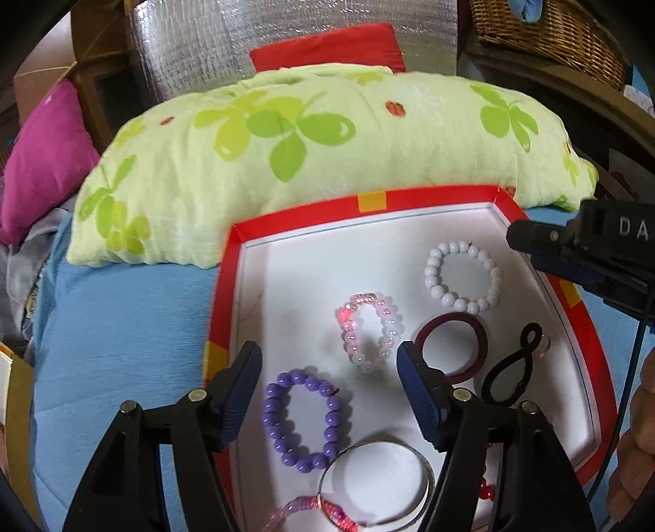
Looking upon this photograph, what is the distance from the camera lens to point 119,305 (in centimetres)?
21.4

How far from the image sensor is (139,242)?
0.644 ft

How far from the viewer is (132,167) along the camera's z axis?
180 millimetres

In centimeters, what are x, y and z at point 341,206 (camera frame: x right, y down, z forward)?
(1.2, -6.4, 21.0)

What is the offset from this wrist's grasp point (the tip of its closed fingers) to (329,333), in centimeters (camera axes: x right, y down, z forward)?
(0.2, 0.0, 3.4)

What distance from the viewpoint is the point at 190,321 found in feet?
0.628

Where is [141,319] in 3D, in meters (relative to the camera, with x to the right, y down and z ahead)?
(-0.186, 0.039, 0.199)

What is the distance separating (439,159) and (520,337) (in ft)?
0.524

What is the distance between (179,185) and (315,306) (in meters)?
0.162

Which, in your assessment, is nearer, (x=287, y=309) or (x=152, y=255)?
(x=287, y=309)

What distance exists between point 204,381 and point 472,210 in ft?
0.866

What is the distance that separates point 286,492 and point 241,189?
22.2 centimetres

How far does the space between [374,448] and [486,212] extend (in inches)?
9.01

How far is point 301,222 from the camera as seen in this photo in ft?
0.712

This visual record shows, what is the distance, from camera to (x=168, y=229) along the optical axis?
194 mm

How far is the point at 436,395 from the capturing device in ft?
0.241

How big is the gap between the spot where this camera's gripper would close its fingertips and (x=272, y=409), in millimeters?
55

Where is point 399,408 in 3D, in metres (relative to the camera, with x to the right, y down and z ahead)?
(0.042, 0.074, 0.129)

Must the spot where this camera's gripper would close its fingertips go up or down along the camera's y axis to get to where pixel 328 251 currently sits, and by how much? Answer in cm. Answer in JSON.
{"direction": "up", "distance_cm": 5.9}

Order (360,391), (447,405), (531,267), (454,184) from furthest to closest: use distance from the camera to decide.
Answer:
(454,184)
(531,267)
(360,391)
(447,405)

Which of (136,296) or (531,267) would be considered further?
(136,296)

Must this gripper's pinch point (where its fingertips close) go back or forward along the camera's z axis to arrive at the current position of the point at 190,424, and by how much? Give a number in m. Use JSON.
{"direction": "back", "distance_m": 0.073}

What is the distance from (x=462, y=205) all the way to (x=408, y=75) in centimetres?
16.1

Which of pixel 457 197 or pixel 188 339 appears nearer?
pixel 188 339

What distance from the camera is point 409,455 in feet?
0.364

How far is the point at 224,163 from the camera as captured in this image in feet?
0.597

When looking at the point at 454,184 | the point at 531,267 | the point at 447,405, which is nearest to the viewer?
the point at 447,405
